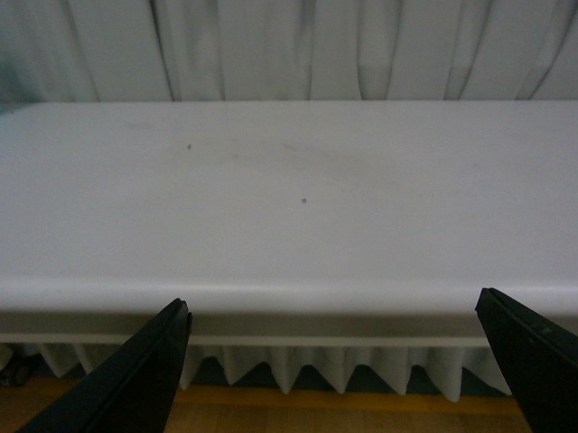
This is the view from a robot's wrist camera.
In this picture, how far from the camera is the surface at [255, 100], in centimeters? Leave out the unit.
59.1

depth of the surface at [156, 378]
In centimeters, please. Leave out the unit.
8.1

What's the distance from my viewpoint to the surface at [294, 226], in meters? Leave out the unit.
0.315

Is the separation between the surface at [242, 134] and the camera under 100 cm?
yes

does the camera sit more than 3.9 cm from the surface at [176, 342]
yes

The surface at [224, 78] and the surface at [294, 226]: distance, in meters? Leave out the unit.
0.360

